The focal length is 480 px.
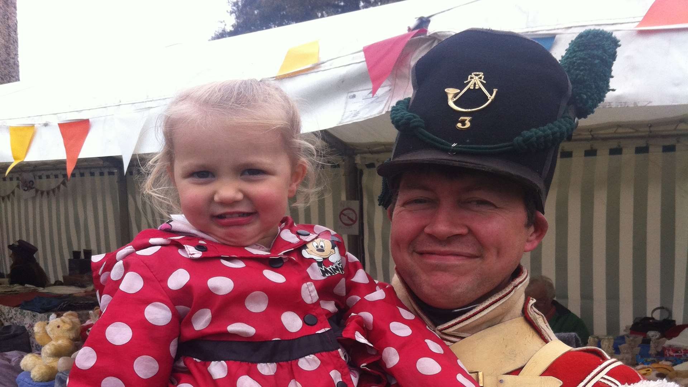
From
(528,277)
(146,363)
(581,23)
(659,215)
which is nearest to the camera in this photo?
(146,363)

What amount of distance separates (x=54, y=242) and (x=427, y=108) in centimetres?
807

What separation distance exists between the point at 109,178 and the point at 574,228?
5.89 metres

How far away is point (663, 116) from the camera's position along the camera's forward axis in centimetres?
318

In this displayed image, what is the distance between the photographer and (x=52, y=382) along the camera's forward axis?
10.5ft

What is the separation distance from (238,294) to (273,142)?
450mm

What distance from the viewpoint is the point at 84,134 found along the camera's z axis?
144 inches

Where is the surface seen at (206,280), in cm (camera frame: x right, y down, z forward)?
(-34, 21, 118)

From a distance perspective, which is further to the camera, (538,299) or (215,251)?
(538,299)

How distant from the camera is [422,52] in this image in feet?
7.86

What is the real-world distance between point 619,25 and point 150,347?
88.2 inches

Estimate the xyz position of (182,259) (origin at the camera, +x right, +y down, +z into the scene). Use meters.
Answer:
(-0.41, 0.17, 1.21)

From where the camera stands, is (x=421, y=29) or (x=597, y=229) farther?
(x=597, y=229)

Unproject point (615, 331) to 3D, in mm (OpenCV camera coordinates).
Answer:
(2445, 1247, 4340)

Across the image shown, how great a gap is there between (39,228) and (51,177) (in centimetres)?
114

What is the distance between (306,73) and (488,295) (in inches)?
74.8

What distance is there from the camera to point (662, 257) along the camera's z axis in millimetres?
4078

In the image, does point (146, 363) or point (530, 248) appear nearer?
point (146, 363)

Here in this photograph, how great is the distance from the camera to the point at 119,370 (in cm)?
108

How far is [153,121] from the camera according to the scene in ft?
10.8

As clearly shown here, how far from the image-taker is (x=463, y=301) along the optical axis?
1.26 metres

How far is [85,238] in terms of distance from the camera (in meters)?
7.29

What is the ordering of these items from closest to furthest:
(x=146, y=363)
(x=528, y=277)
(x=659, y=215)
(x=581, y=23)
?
(x=146, y=363) < (x=528, y=277) < (x=581, y=23) < (x=659, y=215)
